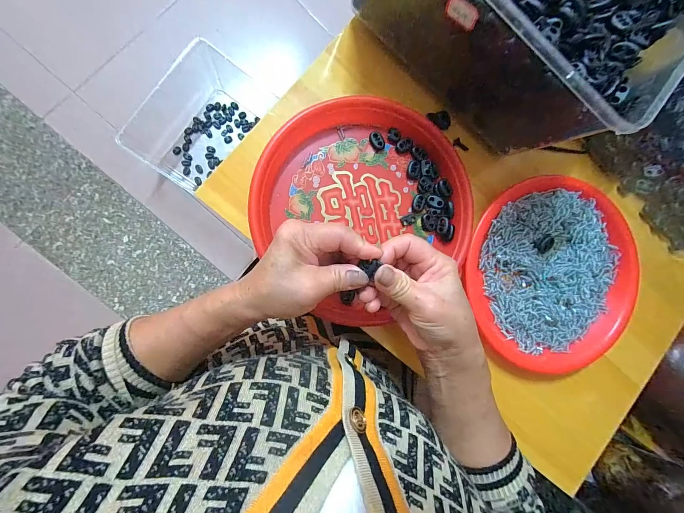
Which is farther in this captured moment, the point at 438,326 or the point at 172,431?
the point at 438,326

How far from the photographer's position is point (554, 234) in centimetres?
35.2

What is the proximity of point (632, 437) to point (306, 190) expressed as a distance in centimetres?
132.4

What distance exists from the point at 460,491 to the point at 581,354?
268 mm

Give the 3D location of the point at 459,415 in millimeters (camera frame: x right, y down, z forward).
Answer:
(107, 145, 266)

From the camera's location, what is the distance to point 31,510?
12.1 centimetres

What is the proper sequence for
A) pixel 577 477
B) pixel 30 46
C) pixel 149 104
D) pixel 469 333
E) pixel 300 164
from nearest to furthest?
1. pixel 469 333
2. pixel 300 164
3. pixel 577 477
4. pixel 149 104
5. pixel 30 46

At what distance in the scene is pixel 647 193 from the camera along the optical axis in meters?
0.384

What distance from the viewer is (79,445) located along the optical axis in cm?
14.4

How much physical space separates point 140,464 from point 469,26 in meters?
0.369

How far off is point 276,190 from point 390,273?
6.45 inches

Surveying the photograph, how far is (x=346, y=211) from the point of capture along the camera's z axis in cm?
32.9

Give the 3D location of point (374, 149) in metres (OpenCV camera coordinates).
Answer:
(0.037, -0.122, 0.334)

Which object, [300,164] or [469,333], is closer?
[469,333]

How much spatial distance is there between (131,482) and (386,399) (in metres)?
0.163

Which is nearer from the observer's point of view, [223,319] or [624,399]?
[223,319]

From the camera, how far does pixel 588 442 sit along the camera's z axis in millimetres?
383

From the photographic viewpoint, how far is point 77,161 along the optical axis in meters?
0.758

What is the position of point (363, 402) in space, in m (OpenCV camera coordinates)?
(0.016, 0.109, 0.217)

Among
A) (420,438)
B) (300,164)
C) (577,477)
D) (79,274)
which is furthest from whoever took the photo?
(79,274)

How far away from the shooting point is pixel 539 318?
35.3 cm

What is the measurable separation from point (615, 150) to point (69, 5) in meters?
1.771

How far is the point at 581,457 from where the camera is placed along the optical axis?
38.2 centimetres
